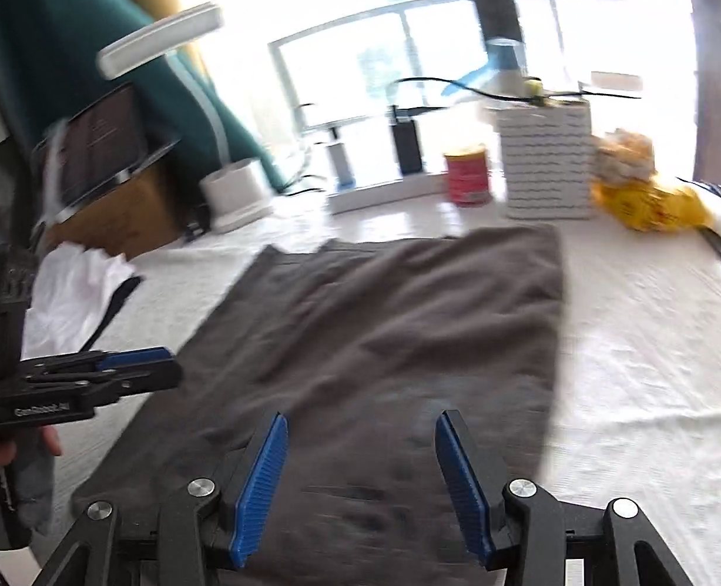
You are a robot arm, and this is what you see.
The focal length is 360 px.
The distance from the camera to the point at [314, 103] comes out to 191.6cm.
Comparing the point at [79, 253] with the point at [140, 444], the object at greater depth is the point at [79, 253].
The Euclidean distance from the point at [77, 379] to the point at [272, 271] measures 23.9cm.
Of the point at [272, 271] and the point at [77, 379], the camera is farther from the point at [272, 271].
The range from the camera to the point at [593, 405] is 16.8cm.
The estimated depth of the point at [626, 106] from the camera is 23.3cm.
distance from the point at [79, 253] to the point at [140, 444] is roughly 40.4cm
